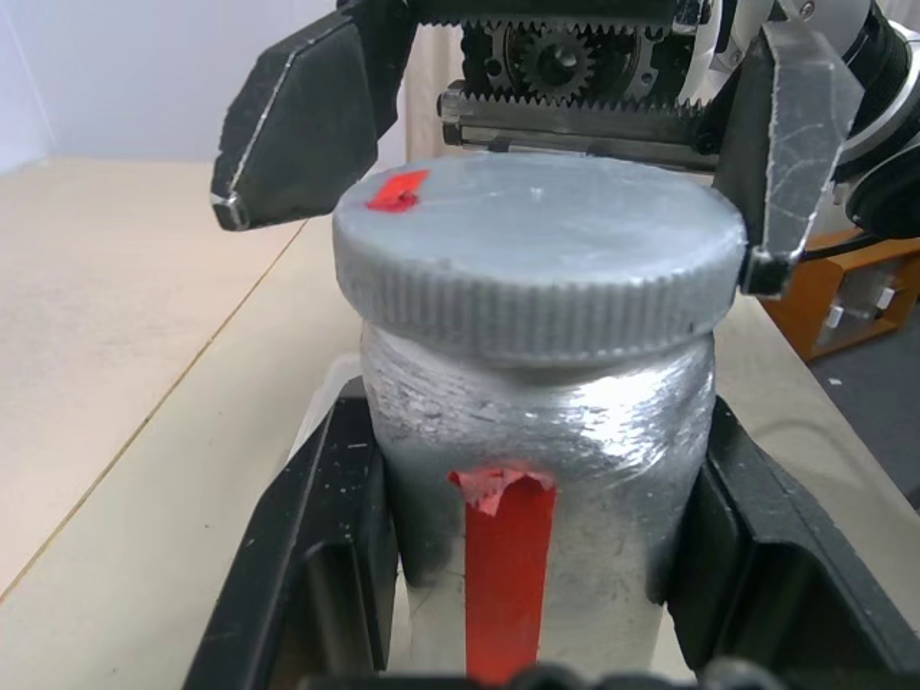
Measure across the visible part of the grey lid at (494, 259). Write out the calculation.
Real span: about 4.2 cm
Endpoints: (337, 259), (741, 259)
Apparent span = 741 - 337 = 404 px
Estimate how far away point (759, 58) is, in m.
0.078
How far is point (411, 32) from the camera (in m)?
0.119
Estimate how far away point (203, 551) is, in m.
0.211
